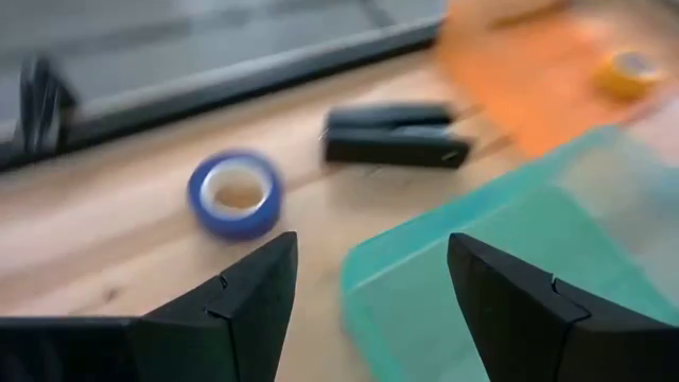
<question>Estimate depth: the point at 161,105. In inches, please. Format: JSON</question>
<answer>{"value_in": 10.9}</answer>
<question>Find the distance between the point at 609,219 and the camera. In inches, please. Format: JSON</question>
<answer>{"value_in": 11.8}</answer>
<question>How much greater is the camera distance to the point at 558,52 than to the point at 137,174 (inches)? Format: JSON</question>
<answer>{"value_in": 6.1}</answer>
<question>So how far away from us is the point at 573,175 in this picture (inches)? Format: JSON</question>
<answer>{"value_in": 12.5}</answer>
